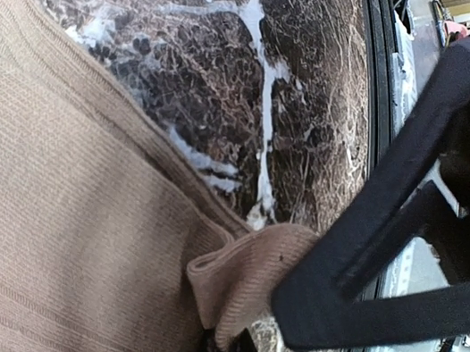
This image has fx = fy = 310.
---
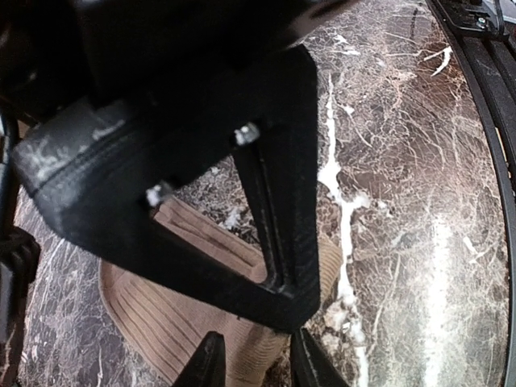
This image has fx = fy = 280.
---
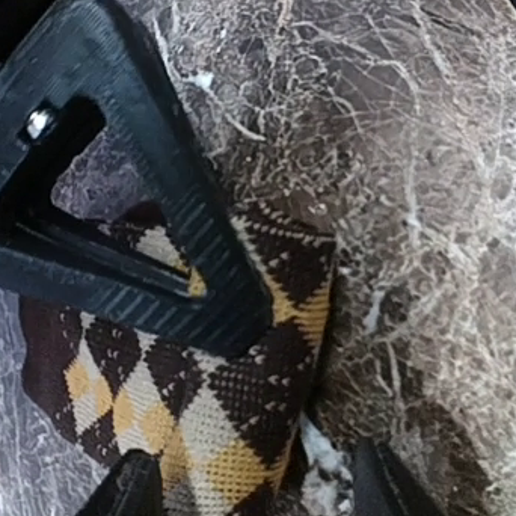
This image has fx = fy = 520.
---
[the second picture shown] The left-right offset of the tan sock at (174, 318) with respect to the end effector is 4.7 centimeters to the left.
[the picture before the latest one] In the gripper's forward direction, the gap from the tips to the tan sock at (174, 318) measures 4.2 centimeters.
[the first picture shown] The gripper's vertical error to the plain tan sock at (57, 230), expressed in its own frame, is 4.8 centimeters up.
